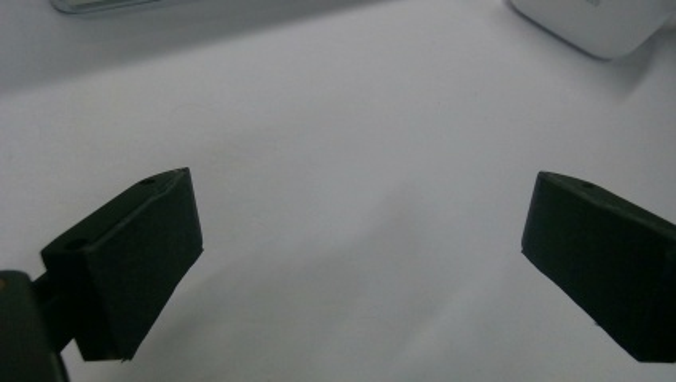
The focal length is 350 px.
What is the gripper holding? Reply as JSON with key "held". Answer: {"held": null}
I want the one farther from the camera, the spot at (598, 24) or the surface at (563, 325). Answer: spot at (598, 24)
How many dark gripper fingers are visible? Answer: Two gripper fingers
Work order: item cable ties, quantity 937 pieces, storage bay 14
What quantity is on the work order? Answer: The work order lists a quantity of 937 pieces.
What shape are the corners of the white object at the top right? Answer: The visible corner of the white object is rounded.
